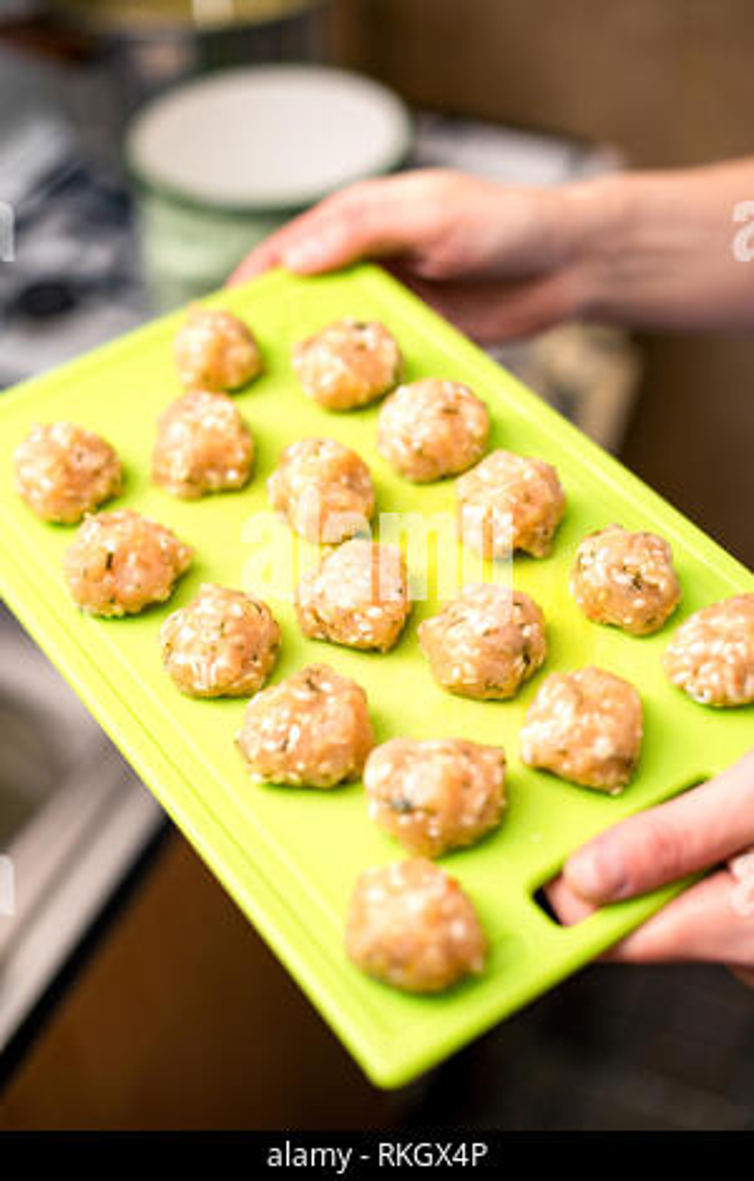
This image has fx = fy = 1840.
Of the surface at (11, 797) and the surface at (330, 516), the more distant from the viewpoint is the surface at (11, 797).
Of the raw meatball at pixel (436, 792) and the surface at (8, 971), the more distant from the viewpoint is the surface at (8, 971).
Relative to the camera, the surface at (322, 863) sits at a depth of 0.533 m.
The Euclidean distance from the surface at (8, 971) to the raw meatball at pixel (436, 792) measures 0.181 m.
